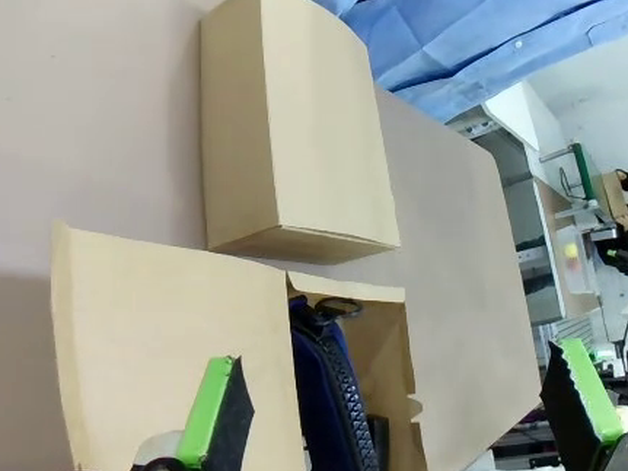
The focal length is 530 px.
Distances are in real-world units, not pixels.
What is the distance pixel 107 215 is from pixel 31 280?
0.267 feet

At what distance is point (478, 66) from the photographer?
0.77 metres

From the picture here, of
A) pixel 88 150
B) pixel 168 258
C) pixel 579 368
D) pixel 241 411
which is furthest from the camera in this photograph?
pixel 88 150

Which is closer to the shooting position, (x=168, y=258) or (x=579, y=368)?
(x=579, y=368)

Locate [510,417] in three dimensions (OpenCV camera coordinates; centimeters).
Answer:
(36.4, 34.7, 90.7)

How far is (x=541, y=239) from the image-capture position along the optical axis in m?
2.00

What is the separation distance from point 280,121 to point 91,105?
0.15 meters

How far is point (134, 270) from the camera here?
0.27m

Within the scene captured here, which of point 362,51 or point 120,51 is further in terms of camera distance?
point 362,51

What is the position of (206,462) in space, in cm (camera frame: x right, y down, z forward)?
(-2.3, 4.7, 10.1)

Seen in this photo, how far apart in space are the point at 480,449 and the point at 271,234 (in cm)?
58.4

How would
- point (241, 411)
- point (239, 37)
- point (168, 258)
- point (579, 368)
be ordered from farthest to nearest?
1. point (239, 37)
2. point (168, 258)
3. point (241, 411)
4. point (579, 368)

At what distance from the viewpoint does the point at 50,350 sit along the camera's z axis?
319 mm

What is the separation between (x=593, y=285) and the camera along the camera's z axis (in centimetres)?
231.8

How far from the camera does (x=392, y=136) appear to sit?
78.7 centimetres

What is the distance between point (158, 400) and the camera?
0.26 metres

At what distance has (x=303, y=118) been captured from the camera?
0.45m

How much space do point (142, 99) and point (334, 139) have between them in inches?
6.94

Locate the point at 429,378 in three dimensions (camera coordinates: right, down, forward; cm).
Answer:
(15.6, 19.9, 70.1)

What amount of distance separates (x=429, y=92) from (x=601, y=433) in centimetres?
81.6

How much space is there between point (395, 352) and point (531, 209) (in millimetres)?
1831

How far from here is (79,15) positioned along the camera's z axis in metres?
0.39

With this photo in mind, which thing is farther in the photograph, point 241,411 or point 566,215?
point 566,215
